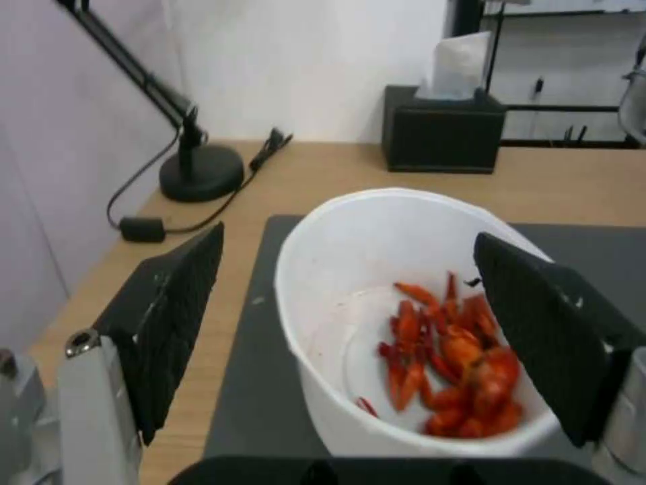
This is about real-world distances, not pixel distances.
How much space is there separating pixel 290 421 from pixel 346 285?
126 mm

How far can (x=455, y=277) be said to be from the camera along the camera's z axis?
35.5cm

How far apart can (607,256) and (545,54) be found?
8.836ft

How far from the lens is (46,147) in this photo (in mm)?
695

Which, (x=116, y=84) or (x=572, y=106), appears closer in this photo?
(x=116, y=84)

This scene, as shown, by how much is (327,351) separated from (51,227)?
0.758 meters

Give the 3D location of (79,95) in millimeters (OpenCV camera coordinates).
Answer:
(-516, -236, 686)

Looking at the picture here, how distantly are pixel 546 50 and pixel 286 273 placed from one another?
3.057 meters

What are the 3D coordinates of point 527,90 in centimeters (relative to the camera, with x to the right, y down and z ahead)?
(166.4, -93.9, 263.5)

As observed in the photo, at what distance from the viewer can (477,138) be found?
23.79 inches

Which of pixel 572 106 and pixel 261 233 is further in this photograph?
pixel 572 106

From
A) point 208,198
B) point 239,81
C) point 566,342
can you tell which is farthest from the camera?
point 239,81

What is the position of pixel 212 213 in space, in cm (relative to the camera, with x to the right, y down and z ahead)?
(-17.8, -3.7, 52.9)

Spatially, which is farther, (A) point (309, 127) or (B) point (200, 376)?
(A) point (309, 127)

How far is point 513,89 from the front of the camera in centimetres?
263.4

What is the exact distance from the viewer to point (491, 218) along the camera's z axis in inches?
13.19

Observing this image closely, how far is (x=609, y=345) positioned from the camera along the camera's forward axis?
7.3cm

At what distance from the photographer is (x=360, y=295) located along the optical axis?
38.0 centimetres

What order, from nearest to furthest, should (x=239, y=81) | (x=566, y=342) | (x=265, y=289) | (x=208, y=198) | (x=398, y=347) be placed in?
(x=566, y=342)
(x=398, y=347)
(x=265, y=289)
(x=208, y=198)
(x=239, y=81)

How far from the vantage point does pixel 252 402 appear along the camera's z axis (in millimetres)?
309

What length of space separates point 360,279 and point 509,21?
9.065 ft

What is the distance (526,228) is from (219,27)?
63.1 cm

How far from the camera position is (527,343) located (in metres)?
0.099
